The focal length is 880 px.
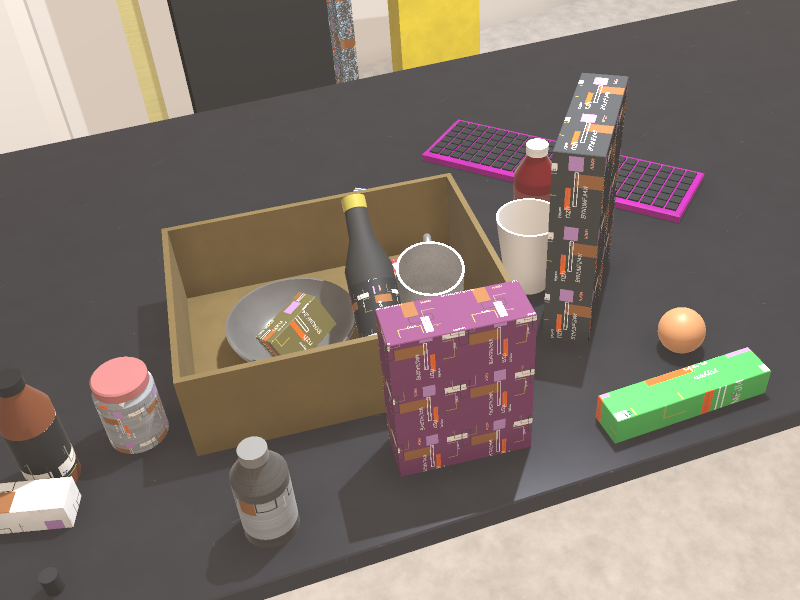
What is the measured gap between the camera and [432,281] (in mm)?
1165

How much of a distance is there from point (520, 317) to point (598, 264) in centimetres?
25.3

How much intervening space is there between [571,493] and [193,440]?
42.8cm

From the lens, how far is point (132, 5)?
2.57m

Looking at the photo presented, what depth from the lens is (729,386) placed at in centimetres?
100.1

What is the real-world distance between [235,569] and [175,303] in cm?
33.5

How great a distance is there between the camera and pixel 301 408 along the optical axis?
1012 millimetres

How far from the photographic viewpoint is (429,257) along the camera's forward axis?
112.4 centimetres

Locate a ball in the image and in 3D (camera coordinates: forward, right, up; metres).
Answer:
[681,330], at (1.058, 0.339, -0.037)

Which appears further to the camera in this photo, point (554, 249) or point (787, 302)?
point (787, 302)

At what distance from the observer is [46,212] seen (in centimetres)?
143.6

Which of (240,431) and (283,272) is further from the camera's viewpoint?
(283,272)

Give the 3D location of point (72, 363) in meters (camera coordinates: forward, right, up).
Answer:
(1.154, -0.430, -0.083)

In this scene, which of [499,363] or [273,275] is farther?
[273,275]

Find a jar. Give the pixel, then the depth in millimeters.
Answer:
[129, 405], 974 millimeters

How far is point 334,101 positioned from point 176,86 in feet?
6.75

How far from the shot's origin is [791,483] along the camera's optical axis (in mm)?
2046

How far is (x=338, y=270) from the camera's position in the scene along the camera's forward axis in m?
1.26

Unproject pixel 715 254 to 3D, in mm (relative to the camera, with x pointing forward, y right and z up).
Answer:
(1239, 445, 64)
